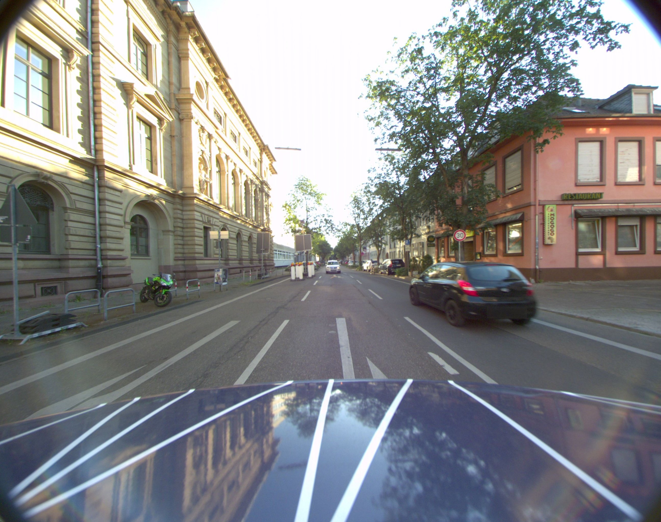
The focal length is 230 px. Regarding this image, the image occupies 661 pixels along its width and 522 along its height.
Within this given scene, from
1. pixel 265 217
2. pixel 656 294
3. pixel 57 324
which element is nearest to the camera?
pixel 57 324

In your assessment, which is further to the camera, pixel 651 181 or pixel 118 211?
pixel 651 181

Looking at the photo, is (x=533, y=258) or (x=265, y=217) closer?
(x=533, y=258)

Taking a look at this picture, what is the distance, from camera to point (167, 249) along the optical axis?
13790 millimetres

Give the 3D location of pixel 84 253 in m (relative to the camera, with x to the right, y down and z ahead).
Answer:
(-10.06, -0.41, 9.43)

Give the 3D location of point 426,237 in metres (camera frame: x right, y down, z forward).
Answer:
(10.43, -2.87, 25.69)

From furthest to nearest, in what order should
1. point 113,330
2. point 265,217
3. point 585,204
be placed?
point 265,217 > point 585,204 > point 113,330

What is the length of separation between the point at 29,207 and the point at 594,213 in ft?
79.7

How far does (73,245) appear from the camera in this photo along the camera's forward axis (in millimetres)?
9017

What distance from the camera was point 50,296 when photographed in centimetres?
834

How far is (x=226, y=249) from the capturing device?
793 inches

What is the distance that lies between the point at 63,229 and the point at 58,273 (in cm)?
168

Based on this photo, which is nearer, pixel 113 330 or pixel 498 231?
pixel 113 330

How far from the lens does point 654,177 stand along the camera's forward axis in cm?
1201

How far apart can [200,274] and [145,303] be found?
672 centimetres

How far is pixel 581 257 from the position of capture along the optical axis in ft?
39.5

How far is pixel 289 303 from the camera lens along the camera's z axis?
30.1ft

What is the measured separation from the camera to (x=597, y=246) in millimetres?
12171

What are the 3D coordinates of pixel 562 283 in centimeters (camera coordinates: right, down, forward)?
(1194, 105, 1202)

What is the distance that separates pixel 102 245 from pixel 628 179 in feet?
83.9

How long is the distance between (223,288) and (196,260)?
2.54m

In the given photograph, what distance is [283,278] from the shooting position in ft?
75.8

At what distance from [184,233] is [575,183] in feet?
72.9
